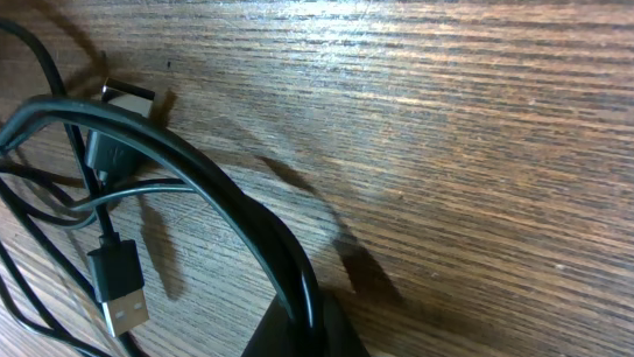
closer one (the spot at pixel x=500, y=238, the spot at pixel x=157, y=111) = spot at pixel x=500, y=238
depth order the spot at pixel x=246, y=33 vs the spot at pixel x=58, y=76 - farther = spot at pixel x=58, y=76
sensor-to-spot at pixel x=600, y=211 distance (inches) = 2.5
camera-to-spot at pixel x=449, y=308 distance (inches) = 3.2
range to the spot at pixel x=488, y=163 (inches) = 2.7
